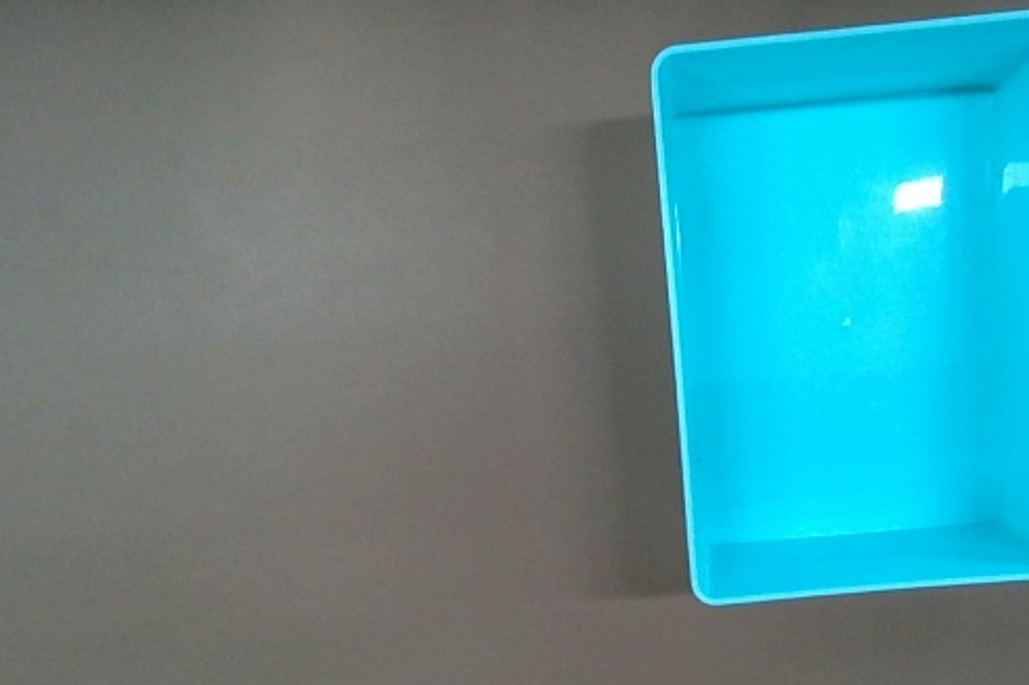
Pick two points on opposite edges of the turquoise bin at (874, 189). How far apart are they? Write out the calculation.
True span: about 32.1 cm
Edges: (869, 29), (912, 584)
Span in pixels = sqrt((912 - 869)^2 + (584 - 29)^2) = 557 px
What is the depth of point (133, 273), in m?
0.566
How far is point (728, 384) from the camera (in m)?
0.569
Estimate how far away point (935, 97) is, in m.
0.536
